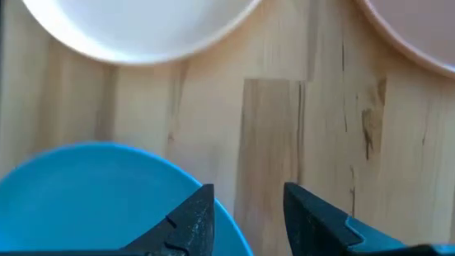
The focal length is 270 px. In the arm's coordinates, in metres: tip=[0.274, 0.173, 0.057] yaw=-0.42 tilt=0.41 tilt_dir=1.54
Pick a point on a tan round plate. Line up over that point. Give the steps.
Tan round plate: at (433, 28)
Going straight down, the gripper lands at: (257, 179)
Offset right in the picture ≈ 0.106 m
Offset up in the picture ≈ 0.092 m
Picture right, in the arm's axes = (cos(yaw), sin(yaw)) = (cos(-0.42), sin(-0.42)) = (0.913, -0.408)
Picture up, in the arm's axes = (-sin(yaw), cos(yaw)) = (0.408, 0.913)
Move = offset right · picture right + offset up · picture up = 0.106 · (0.913, -0.408) + 0.092 · (0.408, 0.913) = (0.134, 0.041) m
Goal = tip + move = (0.274, 0.173) + (0.134, 0.041) = (0.408, 0.214) m
Length of the move = √(0.134² + 0.041²) = 0.140 m
Lined up already (within 0.02 m)? 0.140 ≥ 0.02, so no
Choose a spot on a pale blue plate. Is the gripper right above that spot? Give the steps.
Pale blue plate: at (89, 195)
Going straight down, the gripper lands at: (257, 179)
Offset right in the picture ≈ -0.113 m
Offset up in the picture ≈ -0.011 m
Picture right, in the arm's axes = (cos(yaw), sin(yaw)) = (cos(-0.42), sin(-0.42)) = (0.913, -0.408)
Picture up, in the arm's axes = (-sin(yaw), cos(yaw)) = (0.408, 0.913)
Move = offset right · picture right + offset up · picture up = -0.113 · (0.913, -0.408) + (-0.011) · (0.408, 0.913) = (-0.108, 0.036) m
Goal = tip + move = (0.274, 0.173) + (-0.108, 0.036) = (0.166, 0.209) m
Length of the move = √((-0.108)² + 0.036²) = 0.114 m
Lined up (within 0.02 m)? 0.114 ≥ 0.02, so no
